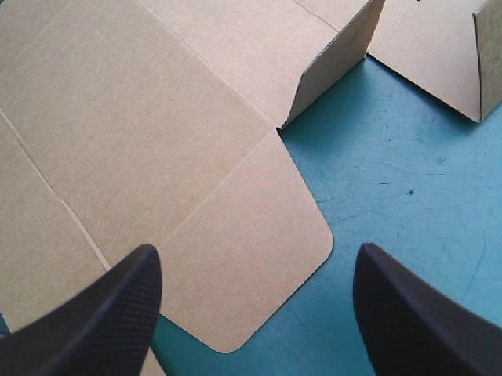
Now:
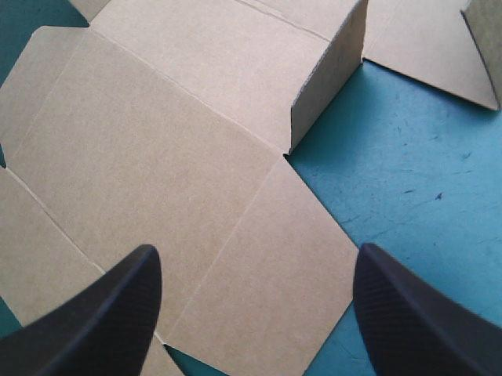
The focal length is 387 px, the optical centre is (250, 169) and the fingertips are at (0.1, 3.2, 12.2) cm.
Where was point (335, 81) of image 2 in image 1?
[340, 66]
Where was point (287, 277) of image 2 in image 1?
[257, 242]
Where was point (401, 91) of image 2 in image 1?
[396, 90]
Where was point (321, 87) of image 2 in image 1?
[328, 67]
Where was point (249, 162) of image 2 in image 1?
[242, 129]
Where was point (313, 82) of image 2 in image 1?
[323, 59]
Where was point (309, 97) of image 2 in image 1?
[315, 74]
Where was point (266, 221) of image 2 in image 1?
[247, 187]
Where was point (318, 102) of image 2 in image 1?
[321, 82]
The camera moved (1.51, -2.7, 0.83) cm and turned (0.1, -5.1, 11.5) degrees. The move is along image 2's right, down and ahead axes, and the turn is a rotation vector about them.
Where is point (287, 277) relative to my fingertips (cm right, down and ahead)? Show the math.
Same point in image 1: (257, 242)
Lens distortion: small
Without the rotation = (257, 242) rotated by (-0.1, 5.1, -11.5) degrees = (306, 237)
Disparity in y = 237 − 277 = -40 px
Pixels from centre = 237 − 169 = 68 px
Depth = (focal length × move down − pixels from centre × move ahead) ÷ disparity = (387 × (-2.7) − 68 × 0.83) ÷ (-40) = (-1044.9 − 56.44) ÷ (-40) = -1101.34 ÷ (-40) = 27.5 cm
Right of the camera = (x − centre x) × depth ÷ focal length = (287 − 250) × 27.5 ÷ 387 = 2.6 cm
Down from the camera = (y − centre y) × depth ÷ focal length = (277 − 169) × 27.5 ÷ 387 = 7.7 cm
Offset = (right, down, depth) − fingertips = (2.6, 7.7, 27.5) − (0.1, 3.2, 12.2) = (2.5, 4.5, 15.3) cm
Is that point where the fingertips would close? no
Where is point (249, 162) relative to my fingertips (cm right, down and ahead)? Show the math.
Same point in image 1: (242, 129)
Lens distortion: small
Without the rotation = (242, 129) rotated by (-0.1, 5.1, -11.5) degrees = (268, 129)
Disparity in y = 129 − 162 = -33 px
Pixels from centre = 129 − 169 = -40 px
Depth = (focal length × move down − pixels from centre × move ahead) ÷ disparity = (387 × (-2.7) − (-40) × 0.83) ÷ (-33) = (-1044.9 − (-33.2)) ÷ (-33) = -1011.7 ÷ (-33) = 30.7 cm
Right of the camera = (x − centre x) × depth ÷ focal length = (249 − 250) × 30.7 ÷ 387 = -0.1 cm
Down from the camera = (y − centre y) × depth ÷ focal length = (162 − 169) × 30.7 ÷ 387 = -0.6 cm
Offset = (right, down, depth) − fingertips = (-0.1, -0.6, 30.7) − (0.1, 3.2, 12.2) = (-0.2, -3.8, 18.5) cm
Is that point where the fingertips would close? no
